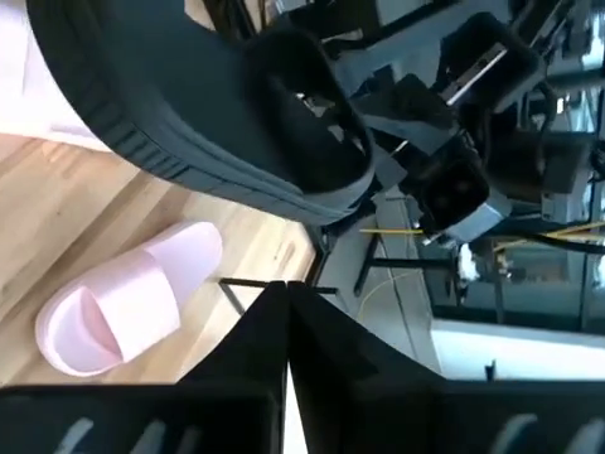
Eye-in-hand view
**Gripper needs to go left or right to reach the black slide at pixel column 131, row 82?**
left

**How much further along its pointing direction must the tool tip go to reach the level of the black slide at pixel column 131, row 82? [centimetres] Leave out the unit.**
3.8

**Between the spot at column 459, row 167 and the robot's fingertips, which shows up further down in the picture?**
the robot's fingertips

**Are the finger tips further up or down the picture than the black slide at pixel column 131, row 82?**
down

